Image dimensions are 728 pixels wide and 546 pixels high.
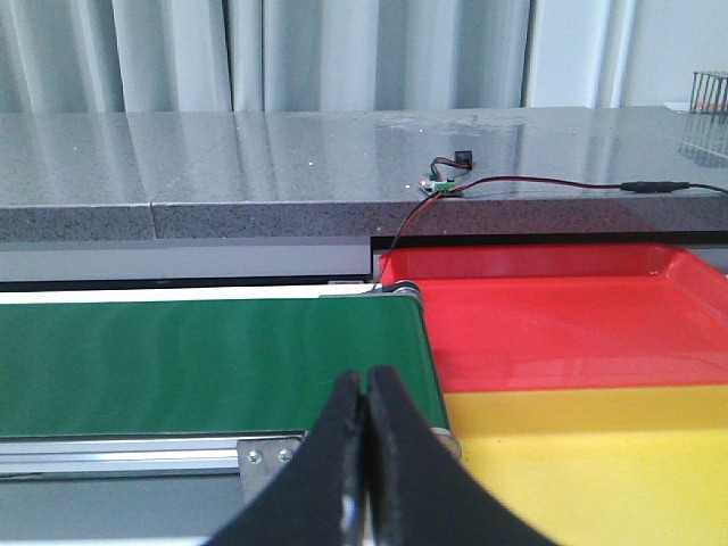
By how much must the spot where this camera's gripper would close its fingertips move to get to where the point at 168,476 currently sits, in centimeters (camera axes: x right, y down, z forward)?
(-10.5, 8.4, 18.6)

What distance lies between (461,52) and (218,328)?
36.84 inches

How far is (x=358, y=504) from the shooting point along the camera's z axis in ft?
0.232

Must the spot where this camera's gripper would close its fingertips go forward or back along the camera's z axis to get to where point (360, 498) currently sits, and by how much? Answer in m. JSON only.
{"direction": "back", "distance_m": 0.042}

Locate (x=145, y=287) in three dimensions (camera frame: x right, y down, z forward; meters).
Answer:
(-0.236, 0.030, 0.617)

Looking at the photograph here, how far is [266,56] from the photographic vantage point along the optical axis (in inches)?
43.80

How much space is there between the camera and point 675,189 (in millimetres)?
576

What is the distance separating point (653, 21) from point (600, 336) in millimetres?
843

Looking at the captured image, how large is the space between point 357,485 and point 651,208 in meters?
0.582

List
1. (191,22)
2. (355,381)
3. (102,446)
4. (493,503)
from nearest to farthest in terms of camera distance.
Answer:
(493,503) < (355,381) < (102,446) < (191,22)

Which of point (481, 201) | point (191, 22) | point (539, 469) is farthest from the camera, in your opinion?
point (191, 22)

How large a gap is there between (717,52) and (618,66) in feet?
0.617

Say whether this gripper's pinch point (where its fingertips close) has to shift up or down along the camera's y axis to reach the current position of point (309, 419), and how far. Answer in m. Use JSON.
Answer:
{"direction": "down", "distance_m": 0.054}

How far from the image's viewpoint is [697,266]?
0.560 m

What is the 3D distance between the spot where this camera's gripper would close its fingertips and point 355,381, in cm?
1.4

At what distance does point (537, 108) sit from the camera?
110.3 centimetres

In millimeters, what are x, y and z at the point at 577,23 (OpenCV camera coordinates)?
(416, -453, 1083)

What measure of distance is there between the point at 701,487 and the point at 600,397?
0.245 feet

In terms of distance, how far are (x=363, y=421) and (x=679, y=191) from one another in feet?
1.928

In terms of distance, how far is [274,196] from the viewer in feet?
1.912

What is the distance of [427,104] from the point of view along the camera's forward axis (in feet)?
3.845

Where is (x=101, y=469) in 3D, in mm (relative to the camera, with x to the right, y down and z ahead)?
(-135, 109, 295)

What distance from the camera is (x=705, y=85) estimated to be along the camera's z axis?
1045 mm

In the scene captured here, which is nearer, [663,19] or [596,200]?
[596,200]

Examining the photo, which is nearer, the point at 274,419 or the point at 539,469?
the point at 274,419

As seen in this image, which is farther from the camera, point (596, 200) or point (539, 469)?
point (596, 200)

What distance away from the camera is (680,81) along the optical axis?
1110 millimetres
